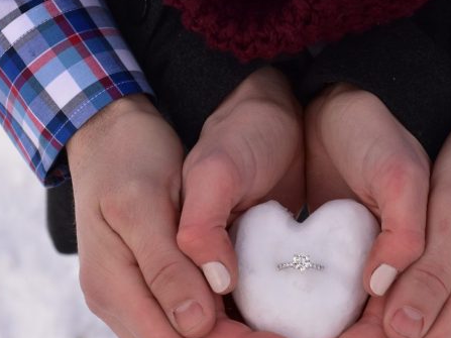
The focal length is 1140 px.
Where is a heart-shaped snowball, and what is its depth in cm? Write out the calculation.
Pixel: (302, 268)
Edges: (257, 329), (356, 202)
Apparent size = √((356 - 257)² + (329 - 202)²) = 161 px
Physical size ≈ 7.0 cm
Distance = focal length × physical size / apparent size = 1140 × 7.0 / 161 = 49.6 cm
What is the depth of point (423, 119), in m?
0.532
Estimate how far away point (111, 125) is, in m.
0.521
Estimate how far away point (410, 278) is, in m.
0.477
